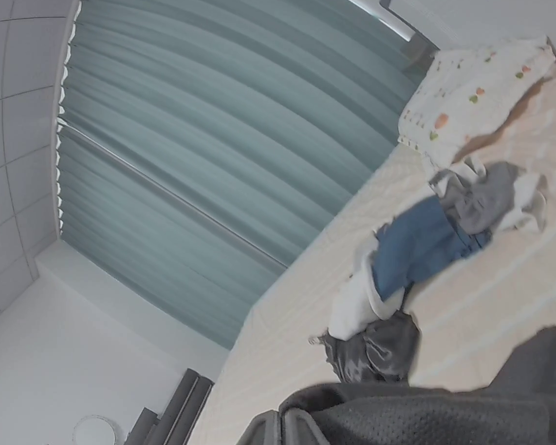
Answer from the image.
Could you check which is nearer to the camera, the spot at pixel (273, 68) or the spot at pixel (171, 350)?
Answer: spot at pixel (273, 68)
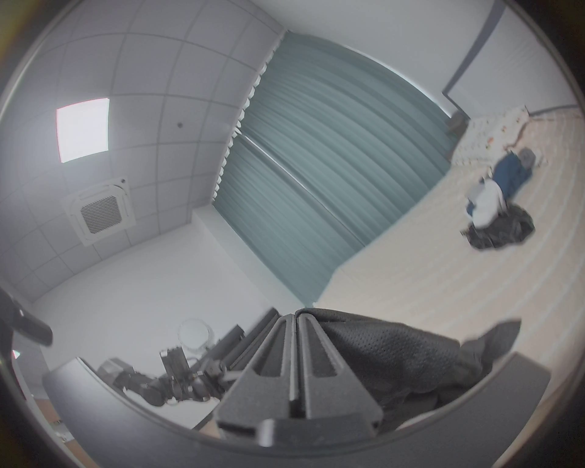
Could you check which is nearer to the camera, the spot at pixel (218, 178) or the spot at pixel (239, 318)?
Answer: spot at pixel (239, 318)
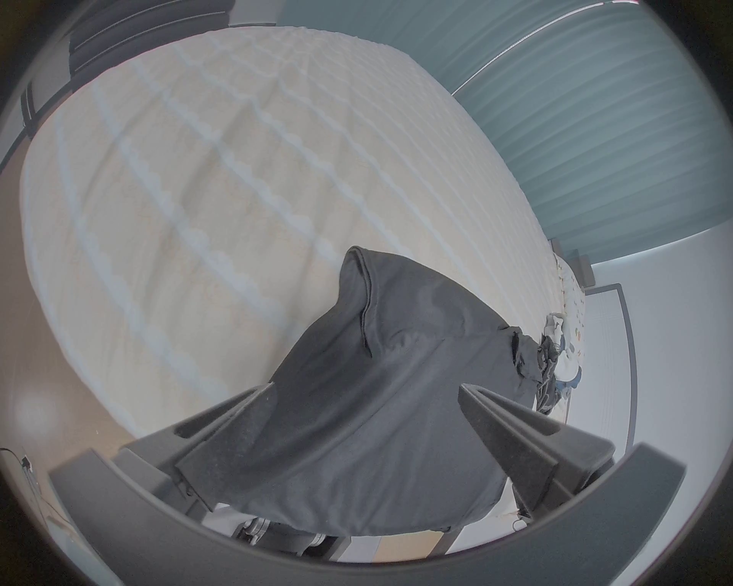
Could you check which is nearer to the camera, the spot at pixel (437, 456) or the spot at pixel (247, 226)?
Answer: spot at pixel (247, 226)
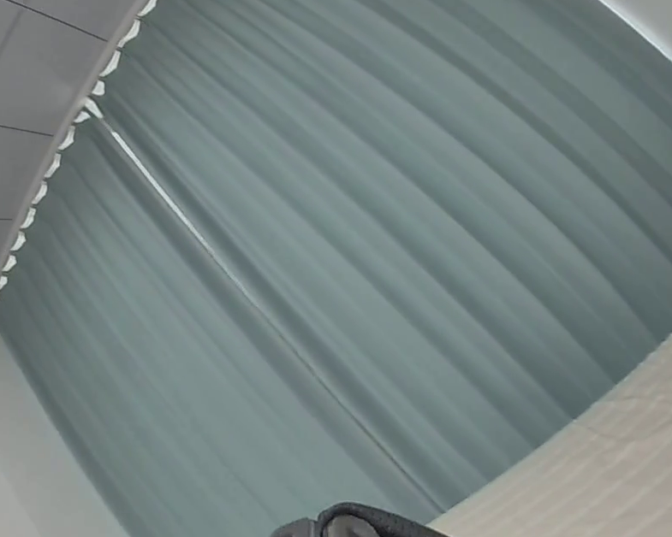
Could you check which is nearer to the camera, the spot at pixel (473, 188) or the spot at pixel (622, 453)?
Answer: spot at pixel (622, 453)
